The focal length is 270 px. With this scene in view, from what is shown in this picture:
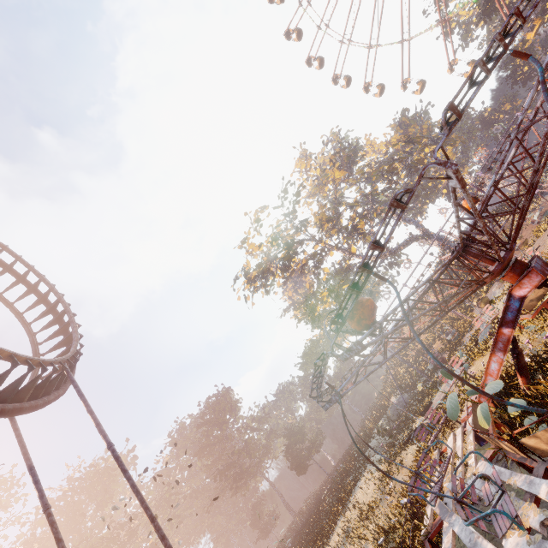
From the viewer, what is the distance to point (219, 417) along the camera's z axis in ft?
183

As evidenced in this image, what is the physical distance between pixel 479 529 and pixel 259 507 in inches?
2430

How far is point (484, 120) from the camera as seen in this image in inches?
2110

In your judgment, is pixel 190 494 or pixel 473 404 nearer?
pixel 473 404

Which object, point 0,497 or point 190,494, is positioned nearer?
point 0,497

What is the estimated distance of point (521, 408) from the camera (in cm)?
228

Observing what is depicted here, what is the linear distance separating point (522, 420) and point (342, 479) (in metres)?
21.7

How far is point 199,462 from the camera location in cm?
6638

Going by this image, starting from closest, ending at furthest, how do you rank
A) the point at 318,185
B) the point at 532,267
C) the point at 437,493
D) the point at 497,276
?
the point at 437,493
the point at 532,267
the point at 497,276
the point at 318,185

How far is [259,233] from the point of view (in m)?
35.0

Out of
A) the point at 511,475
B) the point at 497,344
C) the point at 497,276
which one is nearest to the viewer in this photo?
the point at 511,475

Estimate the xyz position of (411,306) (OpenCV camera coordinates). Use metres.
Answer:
(3.14, 0.75, 6.26)

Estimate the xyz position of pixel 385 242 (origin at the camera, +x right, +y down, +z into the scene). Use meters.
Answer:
(1.25, -0.35, 3.08)

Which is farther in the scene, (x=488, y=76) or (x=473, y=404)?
(x=473, y=404)

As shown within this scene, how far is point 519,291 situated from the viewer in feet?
19.8

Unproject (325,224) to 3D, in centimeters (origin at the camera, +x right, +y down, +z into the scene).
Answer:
(730, -693, 3859)

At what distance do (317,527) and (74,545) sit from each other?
41952 mm

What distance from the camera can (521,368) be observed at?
6949mm

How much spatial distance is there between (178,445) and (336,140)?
74897 mm

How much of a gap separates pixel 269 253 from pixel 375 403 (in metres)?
29.8

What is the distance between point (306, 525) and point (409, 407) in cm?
1776

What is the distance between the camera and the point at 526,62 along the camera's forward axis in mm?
39750

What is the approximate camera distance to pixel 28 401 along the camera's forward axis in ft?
29.7
